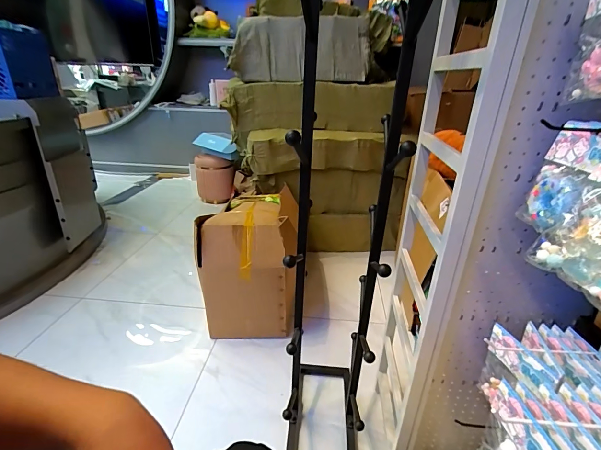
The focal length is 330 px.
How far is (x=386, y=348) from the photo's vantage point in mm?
1086

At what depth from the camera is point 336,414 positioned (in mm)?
1159

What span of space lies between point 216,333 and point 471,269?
3.541 ft

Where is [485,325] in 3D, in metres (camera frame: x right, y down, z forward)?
(0.401, 0.218, 0.721)

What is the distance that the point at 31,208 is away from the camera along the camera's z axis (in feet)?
4.723

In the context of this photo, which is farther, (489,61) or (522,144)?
(522,144)

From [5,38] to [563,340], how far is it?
6.315 feet

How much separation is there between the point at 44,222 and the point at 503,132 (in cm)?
180.9

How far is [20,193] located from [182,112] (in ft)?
3.994

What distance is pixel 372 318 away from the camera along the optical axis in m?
1.501

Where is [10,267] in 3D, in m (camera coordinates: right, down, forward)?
(-1.259, 0.184, 1.442)

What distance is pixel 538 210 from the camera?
0.477 meters

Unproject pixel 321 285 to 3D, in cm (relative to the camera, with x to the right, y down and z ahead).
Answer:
(11.6, 33.4, 184.6)

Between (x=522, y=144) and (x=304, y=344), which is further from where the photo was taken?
(x=304, y=344)

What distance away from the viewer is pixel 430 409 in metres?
0.842

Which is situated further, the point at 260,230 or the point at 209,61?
the point at 209,61

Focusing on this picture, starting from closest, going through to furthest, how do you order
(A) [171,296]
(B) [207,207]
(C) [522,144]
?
1. (C) [522,144]
2. (A) [171,296]
3. (B) [207,207]

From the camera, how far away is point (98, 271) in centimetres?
176.6

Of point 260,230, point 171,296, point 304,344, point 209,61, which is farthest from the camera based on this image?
point 209,61

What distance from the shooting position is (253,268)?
1.292 m

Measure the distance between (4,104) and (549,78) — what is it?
1.741m

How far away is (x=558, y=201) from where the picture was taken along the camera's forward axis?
1.472 ft

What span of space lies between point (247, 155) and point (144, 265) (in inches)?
32.41
